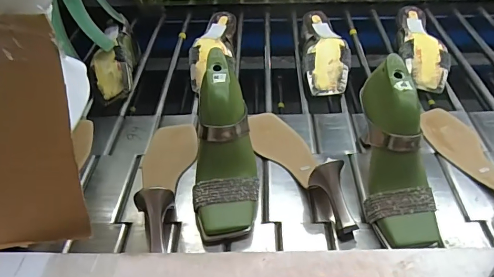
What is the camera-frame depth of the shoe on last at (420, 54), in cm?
77.3
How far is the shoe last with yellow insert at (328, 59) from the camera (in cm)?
77.2
